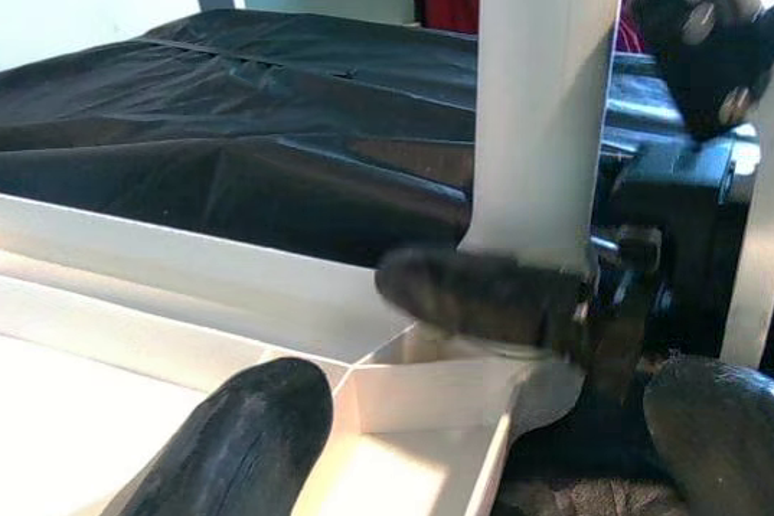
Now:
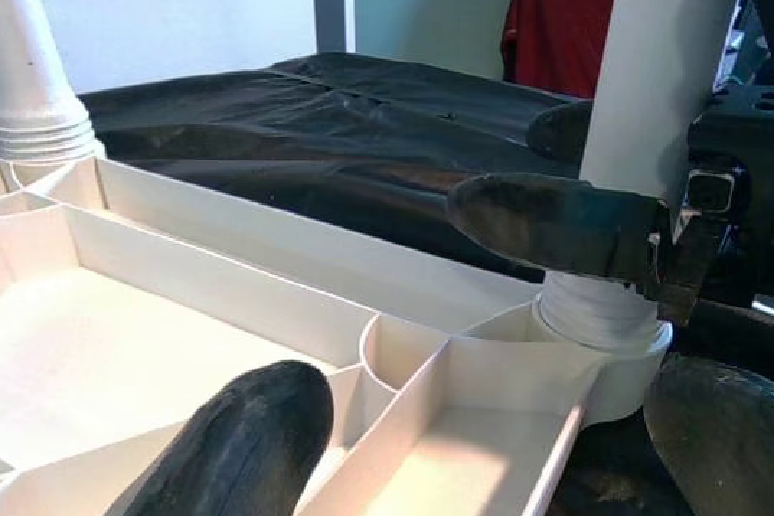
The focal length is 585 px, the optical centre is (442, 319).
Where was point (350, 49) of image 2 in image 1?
[238, 3]
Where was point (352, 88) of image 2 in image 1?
[239, 52]
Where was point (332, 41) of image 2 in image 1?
out of view
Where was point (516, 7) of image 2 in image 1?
out of view
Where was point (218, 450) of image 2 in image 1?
on the gripper
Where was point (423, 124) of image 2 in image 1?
[319, 88]
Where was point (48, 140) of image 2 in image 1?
out of view
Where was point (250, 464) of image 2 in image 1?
on the gripper
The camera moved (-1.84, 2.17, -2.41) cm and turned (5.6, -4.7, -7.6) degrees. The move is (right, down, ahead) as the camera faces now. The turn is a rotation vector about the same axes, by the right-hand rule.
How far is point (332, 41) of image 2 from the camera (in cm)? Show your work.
Same point in image 1: out of view, so can't triangulate
Estimated depth ~ 72.2 cm
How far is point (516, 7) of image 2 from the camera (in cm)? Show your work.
Same point in image 1: out of view, so can't triangulate
Estimated depth ~ 107.3 cm
